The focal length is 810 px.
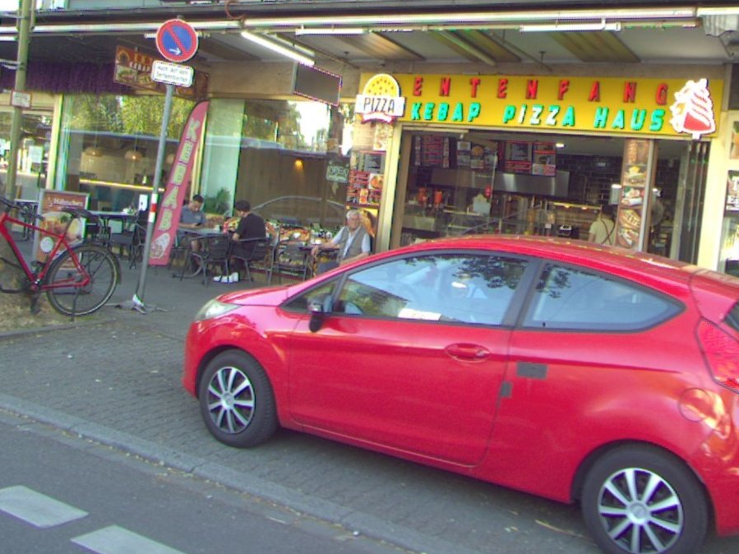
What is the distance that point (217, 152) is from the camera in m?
13.5

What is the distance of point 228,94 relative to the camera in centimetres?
1308

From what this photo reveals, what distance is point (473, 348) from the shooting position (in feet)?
13.9

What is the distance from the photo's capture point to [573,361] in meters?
3.98

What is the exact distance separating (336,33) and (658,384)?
6.58m

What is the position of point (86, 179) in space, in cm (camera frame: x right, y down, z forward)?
(-642, -215, 1892)

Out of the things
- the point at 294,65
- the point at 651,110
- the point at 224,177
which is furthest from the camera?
the point at 224,177

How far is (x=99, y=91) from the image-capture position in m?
14.5

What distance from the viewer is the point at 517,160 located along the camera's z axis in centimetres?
1377

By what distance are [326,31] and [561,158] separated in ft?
26.5

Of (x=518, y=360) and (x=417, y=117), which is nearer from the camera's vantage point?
(x=518, y=360)

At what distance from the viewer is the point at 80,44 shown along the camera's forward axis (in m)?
13.3

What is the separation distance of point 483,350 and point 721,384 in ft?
3.82

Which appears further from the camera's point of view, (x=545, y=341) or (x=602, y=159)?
(x=602, y=159)

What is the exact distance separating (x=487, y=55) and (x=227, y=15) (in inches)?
128

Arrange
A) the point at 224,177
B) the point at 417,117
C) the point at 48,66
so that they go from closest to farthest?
the point at 417,117 < the point at 224,177 < the point at 48,66

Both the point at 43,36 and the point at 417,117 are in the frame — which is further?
the point at 43,36

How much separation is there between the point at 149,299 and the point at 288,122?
151 inches

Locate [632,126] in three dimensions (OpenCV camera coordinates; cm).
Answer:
(313, -171, 936)

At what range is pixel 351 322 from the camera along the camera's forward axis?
15.3 ft

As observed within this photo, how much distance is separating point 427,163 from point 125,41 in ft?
18.1

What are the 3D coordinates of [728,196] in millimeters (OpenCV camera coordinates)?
(4057, -875, 8863)

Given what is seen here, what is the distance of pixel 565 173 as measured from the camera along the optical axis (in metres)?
15.6
